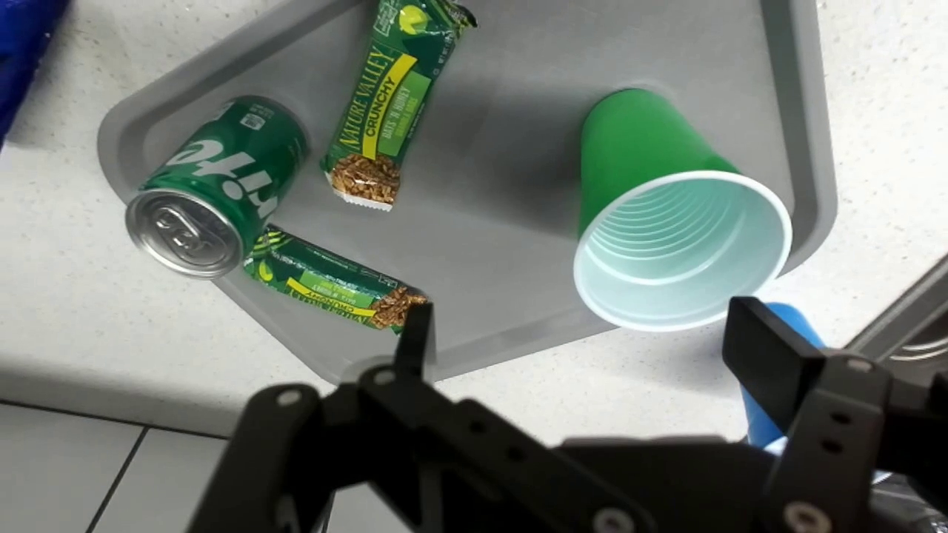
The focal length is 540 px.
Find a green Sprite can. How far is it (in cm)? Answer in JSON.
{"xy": [205, 202], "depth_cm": 24.5}
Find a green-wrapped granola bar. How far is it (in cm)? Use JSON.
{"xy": [291, 265], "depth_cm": 37.8}
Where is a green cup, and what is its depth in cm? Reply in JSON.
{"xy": [686, 234], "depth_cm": 29.2}
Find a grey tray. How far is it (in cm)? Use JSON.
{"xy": [472, 239], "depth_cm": 38.7}
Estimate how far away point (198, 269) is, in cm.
27.1
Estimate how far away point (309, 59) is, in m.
0.31
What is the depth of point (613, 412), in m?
0.53
